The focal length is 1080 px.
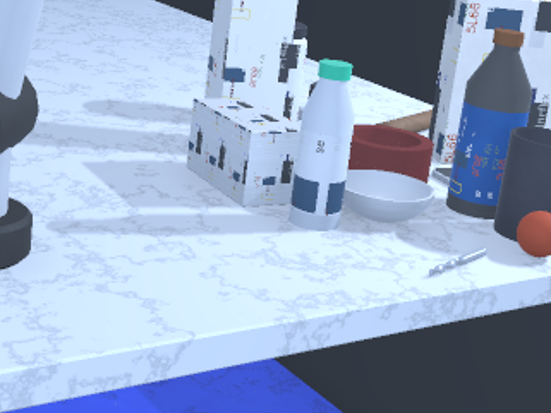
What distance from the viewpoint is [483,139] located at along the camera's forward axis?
3.481 feet

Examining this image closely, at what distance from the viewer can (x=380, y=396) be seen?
2.109 meters

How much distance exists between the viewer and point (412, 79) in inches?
76.92

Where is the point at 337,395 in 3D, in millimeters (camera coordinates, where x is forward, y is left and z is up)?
(2222, -127, -385)

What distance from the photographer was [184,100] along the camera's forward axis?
141.7 cm

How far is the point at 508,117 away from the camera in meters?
1.051

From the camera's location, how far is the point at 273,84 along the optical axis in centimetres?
117.2

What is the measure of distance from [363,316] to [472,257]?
0.539 ft

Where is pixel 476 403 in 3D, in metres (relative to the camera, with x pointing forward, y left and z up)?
(1.891, -0.351, -0.344)

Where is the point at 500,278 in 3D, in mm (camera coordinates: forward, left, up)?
(928, -194, -62)

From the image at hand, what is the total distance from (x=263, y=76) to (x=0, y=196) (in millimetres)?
419

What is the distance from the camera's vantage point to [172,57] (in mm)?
1685

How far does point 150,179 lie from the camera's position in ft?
3.526

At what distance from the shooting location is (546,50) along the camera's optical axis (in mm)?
1241

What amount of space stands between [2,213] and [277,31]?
17.05 inches
